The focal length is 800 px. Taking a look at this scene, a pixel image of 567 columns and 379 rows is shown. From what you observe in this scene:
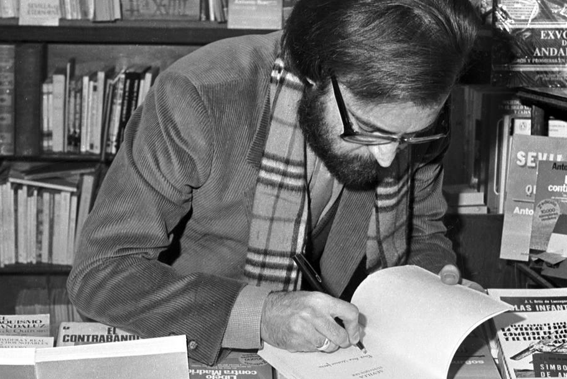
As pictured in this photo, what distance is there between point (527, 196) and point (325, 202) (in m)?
0.70

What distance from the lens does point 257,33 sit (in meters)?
2.82

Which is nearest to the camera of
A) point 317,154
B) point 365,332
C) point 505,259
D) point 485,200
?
point 365,332

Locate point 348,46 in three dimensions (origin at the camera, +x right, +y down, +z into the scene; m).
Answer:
(0.10, -0.21, 1.18)

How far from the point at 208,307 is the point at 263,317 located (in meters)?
0.09

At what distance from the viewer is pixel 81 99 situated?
288cm

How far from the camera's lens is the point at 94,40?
281 cm

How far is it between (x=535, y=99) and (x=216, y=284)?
108 centimetres

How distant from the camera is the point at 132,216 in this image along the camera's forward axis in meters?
1.31

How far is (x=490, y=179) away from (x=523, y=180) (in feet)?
1.70

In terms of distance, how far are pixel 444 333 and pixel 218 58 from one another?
65 centimetres

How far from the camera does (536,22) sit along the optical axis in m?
1.96

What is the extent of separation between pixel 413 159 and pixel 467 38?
1.40 ft

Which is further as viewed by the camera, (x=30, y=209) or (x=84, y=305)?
(x=30, y=209)

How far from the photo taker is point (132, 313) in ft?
4.08

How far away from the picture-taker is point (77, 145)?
2914 millimetres

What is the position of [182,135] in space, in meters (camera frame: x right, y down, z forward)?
(-0.17, -0.09, 1.35)

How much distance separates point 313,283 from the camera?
4.69 ft

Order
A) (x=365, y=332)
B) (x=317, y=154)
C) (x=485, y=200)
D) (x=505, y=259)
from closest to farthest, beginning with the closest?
(x=365, y=332)
(x=317, y=154)
(x=505, y=259)
(x=485, y=200)

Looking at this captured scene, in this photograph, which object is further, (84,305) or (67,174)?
(67,174)

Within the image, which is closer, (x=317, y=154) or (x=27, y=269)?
(x=317, y=154)

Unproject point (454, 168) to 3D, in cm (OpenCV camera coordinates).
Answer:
(57, -7, 265)

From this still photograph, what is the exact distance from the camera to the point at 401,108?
3.93 ft
